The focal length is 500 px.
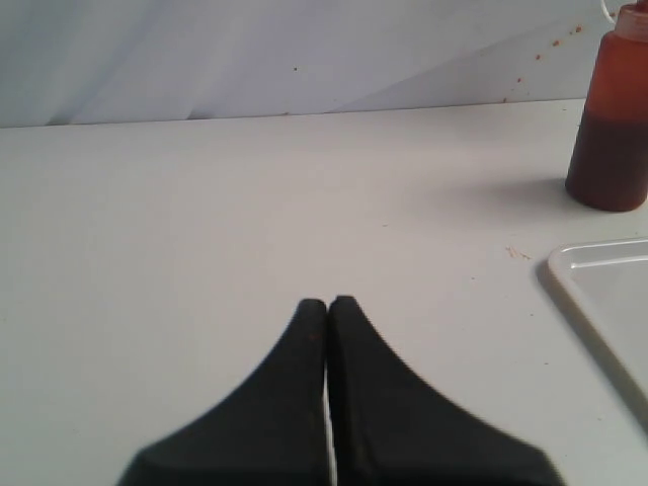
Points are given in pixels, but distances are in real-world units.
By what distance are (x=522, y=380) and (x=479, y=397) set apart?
0.032 m

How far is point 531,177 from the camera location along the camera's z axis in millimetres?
512

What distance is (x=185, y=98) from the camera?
0.662 meters

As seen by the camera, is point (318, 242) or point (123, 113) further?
point (123, 113)

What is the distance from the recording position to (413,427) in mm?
66

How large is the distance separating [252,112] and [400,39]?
8.43 inches

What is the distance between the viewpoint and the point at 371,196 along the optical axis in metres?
0.494

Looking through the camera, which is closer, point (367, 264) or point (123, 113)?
point (367, 264)

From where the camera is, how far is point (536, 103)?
2.185 feet

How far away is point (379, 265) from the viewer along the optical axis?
405 mm

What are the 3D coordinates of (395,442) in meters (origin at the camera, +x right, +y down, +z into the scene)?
(0.009, 0.028, 0.063)

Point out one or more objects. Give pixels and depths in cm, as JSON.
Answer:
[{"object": "bottle", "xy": [610, 133], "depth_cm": 43.2}]

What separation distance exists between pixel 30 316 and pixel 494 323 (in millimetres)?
340

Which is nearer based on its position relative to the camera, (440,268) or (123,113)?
(440,268)

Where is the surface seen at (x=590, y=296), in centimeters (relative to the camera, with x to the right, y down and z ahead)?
(19.6, 5.5, 36.8)

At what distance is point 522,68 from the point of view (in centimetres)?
65.5

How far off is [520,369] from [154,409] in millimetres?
227

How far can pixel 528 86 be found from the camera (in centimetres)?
67.0
